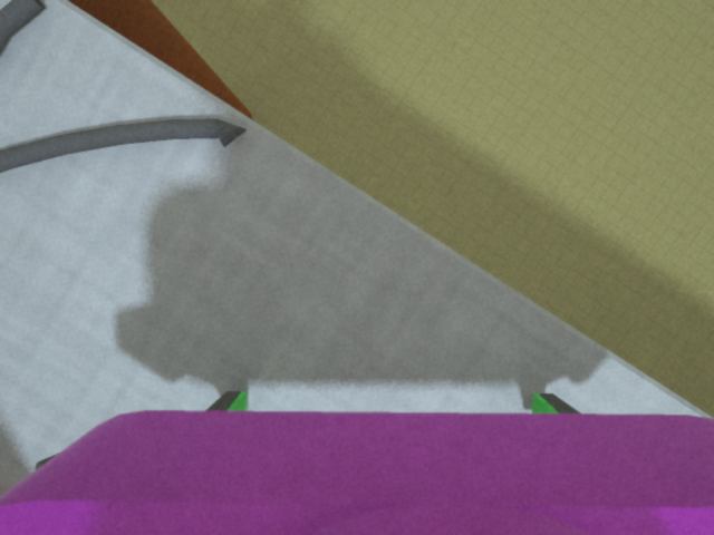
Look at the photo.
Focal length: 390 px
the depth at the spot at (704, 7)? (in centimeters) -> 77.6 cm.
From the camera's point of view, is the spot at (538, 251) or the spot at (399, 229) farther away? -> The spot at (538, 251).
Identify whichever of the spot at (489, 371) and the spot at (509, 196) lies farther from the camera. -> The spot at (509, 196).
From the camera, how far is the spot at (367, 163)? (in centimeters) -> 80.5 cm.
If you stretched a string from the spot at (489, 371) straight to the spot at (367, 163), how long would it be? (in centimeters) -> 70.9 cm.
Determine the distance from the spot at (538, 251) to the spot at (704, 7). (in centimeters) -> 57.1 cm.
